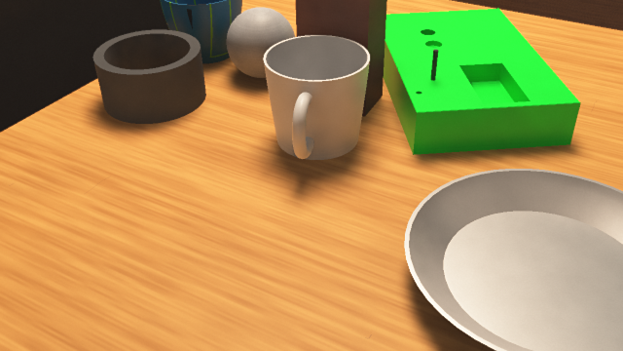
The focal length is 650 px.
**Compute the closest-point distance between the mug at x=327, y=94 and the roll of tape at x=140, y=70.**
8.1 cm

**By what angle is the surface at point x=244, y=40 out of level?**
64 degrees

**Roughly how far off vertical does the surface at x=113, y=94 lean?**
0 degrees

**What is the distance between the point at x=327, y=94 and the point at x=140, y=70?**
17.4 cm

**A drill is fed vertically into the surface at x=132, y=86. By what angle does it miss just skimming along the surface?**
0 degrees

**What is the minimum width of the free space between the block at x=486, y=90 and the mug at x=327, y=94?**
3.5 cm

